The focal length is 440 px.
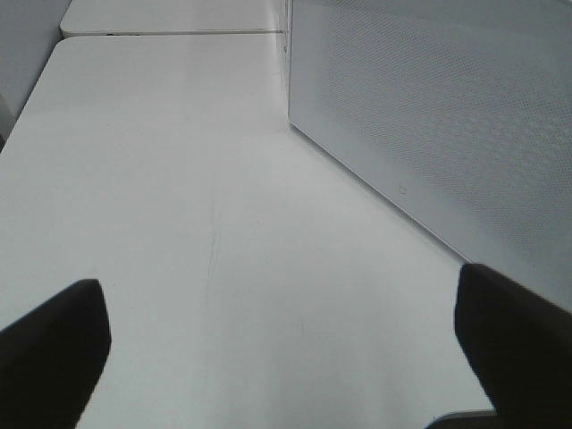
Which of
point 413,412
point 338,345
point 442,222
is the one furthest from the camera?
point 442,222

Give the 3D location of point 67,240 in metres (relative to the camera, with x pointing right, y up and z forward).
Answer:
(-0.212, -0.045, 0.434)

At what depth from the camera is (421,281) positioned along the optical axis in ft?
1.320

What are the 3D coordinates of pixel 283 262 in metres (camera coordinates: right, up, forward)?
(-0.001, -0.064, 0.416)

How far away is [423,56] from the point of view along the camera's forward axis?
0.342 metres

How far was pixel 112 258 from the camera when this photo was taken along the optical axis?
0.420m

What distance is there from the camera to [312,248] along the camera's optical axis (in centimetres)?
42.6

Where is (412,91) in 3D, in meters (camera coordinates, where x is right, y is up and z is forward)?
(0.106, 0.085, 0.366)

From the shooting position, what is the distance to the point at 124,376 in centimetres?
34.8

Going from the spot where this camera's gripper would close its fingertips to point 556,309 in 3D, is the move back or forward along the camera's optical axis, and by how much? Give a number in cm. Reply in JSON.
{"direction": "back", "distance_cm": 2.7}

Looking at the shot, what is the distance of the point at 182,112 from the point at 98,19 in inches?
11.24

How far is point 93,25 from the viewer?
0.700 m

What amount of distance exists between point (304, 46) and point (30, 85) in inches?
15.26

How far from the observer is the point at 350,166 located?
1.595 feet

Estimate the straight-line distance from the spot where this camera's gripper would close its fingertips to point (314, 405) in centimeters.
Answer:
24.9

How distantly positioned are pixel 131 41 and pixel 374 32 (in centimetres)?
44.1

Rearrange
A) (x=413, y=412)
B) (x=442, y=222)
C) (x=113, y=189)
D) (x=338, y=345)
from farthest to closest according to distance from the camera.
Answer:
(x=113, y=189), (x=442, y=222), (x=338, y=345), (x=413, y=412)

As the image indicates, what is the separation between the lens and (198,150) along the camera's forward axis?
516 mm

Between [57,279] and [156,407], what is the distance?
156mm

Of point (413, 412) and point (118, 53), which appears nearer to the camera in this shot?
point (413, 412)

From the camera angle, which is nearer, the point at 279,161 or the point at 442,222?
the point at 442,222

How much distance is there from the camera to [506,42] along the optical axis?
0.286 metres

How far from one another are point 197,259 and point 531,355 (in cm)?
35.5

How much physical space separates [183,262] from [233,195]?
9.3 centimetres

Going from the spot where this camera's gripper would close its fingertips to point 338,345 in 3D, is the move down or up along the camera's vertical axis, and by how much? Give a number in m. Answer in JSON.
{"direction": "down", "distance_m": 0.092}

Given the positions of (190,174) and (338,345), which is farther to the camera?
(190,174)

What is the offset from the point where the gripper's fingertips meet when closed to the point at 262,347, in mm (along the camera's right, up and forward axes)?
(-18, -93, 242)
